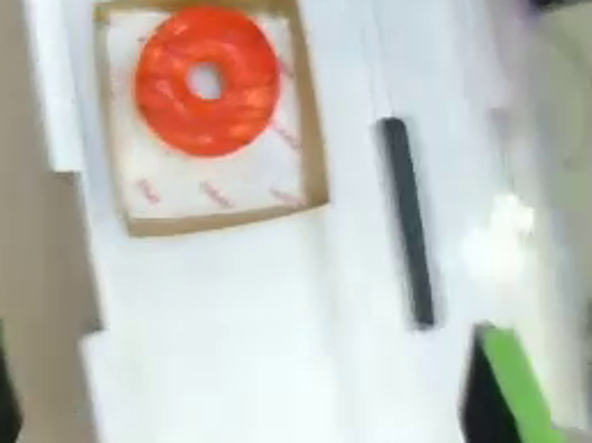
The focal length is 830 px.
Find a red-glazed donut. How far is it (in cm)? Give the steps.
Position in the image: (223, 40)
Edges: (207, 8), (207, 157)
Size in pixels = 157 − 8 = 149 px
Actual size ≈ 8.9 cm
Distance from the camera = focal length × actual size ÷ size in pixels = 830 × 8.9 ÷ 149 = 49.6 cm
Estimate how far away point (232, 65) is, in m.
0.49
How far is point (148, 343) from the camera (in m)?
0.50
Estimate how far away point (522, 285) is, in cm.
56.5
